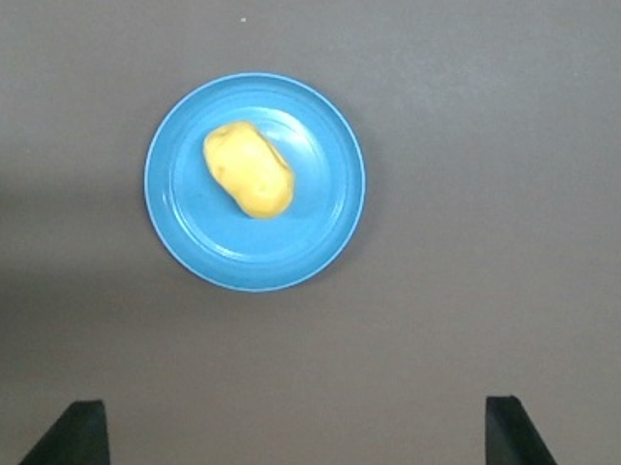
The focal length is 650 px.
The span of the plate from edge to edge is 19.7 centimetres.
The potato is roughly 5.7 centimetres across.
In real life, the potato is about 9.3 centimetres long.
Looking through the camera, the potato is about 54.3 centimetres away.
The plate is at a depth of 59.2 centimetres.
